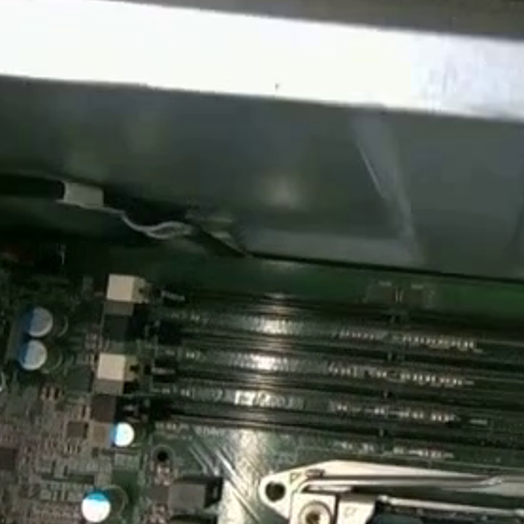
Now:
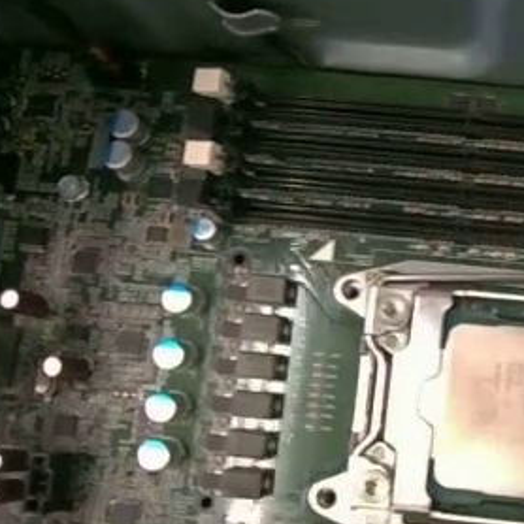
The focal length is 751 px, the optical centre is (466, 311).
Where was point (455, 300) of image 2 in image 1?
[378, 507]
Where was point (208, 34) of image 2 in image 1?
[123, 230]
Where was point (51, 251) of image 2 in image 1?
out of view
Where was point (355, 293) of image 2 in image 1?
[279, 493]
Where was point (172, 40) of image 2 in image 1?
[88, 229]
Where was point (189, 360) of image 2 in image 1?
out of view
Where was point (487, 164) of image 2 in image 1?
[412, 362]
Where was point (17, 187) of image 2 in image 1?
out of view
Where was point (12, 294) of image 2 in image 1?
out of view
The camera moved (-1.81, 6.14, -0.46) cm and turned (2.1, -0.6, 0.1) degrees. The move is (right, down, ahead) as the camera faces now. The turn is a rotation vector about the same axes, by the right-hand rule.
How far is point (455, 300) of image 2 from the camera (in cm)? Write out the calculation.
Match in image 1: (378, 507)
Lens distortion: small
Corrected for the turn = (378, 507) rotated by (-2.1, 0.6, -0.1) degrees = (385, 537)
Disparity in y = 537 − 300 = 237 px
Pixels from centre = 537 − 311 = 226 px
Depth = (focal length × move down − pixels from centre × move ahead) / disparity = (751 × 6.14 − 226 × (-0.46)) / 237 = (4611.14 − (-103.96)) / 237 = 4715.1 / 237 = 19.9 cm
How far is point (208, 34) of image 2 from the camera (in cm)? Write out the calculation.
Match in image 1: (123, 230)
Lens distortion: small
Corrected for the turn = (123, 230) rotated by (-2.1, 0.6, -0.1) degrees = (133, 259)
Disparity in y = 259 − 34 = 225 px
Pixels from centre = 259 − 311 = -52 px
Depth = (focal length × move down − pixels from centre × move ahead) / disparity = (751 × 6.14 − (-52) × (-0.46)) / 225 = (4611.14 − 23.92) / 225 = 4587.22 / 225 = 20.4 cm
